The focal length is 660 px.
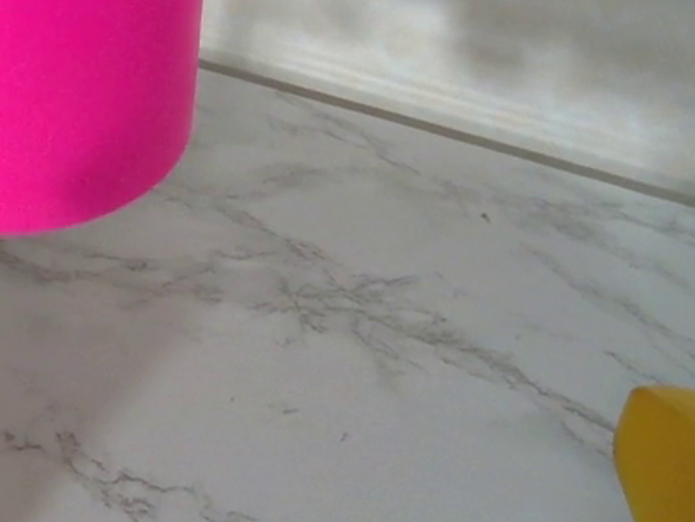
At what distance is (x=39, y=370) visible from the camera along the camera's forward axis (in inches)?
10.27

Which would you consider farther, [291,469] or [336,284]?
[336,284]

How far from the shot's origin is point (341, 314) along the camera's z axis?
331 millimetres

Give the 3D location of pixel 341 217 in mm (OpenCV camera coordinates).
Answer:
(-4, -26, 391)

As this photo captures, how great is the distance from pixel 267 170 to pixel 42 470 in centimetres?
22.9

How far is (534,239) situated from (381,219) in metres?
0.100

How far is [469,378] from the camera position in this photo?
1.057 feet

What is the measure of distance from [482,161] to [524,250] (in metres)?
0.095

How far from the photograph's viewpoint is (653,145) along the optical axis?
502 millimetres

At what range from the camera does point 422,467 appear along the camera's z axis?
279 millimetres

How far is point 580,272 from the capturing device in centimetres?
40.9

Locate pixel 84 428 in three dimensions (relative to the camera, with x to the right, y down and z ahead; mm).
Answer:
(-101, 65, 249)

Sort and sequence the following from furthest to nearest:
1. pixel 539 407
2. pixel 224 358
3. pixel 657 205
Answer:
1. pixel 657 205
2. pixel 539 407
3. pixel 224 358

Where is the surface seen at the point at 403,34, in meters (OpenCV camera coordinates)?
(0.040, -0.163, 0.469)

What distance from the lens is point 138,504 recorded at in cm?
23.4

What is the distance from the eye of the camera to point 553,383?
0.334 m

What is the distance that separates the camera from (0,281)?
0.946 ft

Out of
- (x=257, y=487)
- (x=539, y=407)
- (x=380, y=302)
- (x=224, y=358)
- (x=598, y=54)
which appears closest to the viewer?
(x=257, y=487)

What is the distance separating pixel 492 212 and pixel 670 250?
0.398ft

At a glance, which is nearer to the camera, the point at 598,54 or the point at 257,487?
the point at 257,487

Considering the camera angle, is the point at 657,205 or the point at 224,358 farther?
the point at 657,205

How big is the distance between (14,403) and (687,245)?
42.2 centimetres

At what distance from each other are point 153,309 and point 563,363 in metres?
0.205
